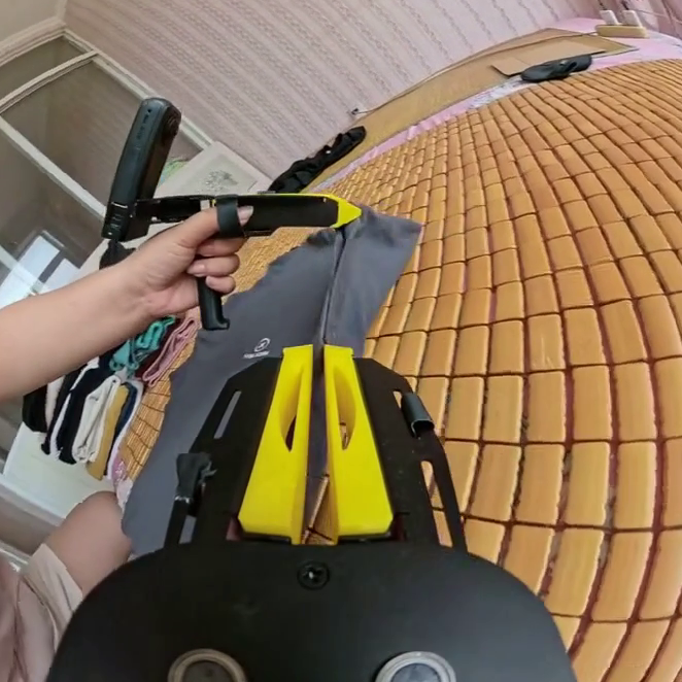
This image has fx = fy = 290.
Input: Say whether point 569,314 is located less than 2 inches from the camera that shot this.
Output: No.
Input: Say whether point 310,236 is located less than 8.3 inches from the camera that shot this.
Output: No.
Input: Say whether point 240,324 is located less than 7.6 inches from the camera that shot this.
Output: No.
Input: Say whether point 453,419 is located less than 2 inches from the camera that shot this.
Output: No.
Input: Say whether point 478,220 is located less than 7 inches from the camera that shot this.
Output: No.
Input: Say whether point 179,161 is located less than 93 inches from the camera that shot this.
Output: Yes.
